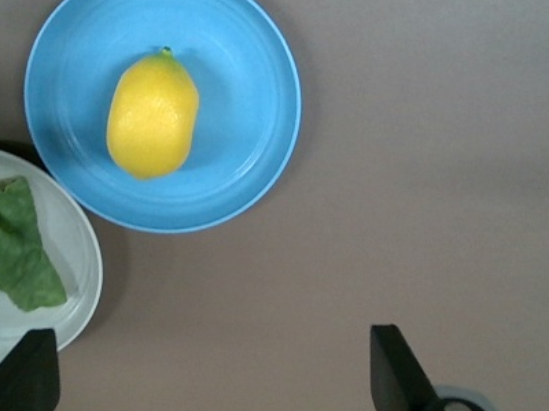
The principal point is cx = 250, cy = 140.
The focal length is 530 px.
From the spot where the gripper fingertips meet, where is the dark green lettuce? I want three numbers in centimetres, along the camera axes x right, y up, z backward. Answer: (-17.4, -4.1, -25.6)
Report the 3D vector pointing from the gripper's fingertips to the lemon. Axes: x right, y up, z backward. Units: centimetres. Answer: (-5.1, 7.9, -18.0)
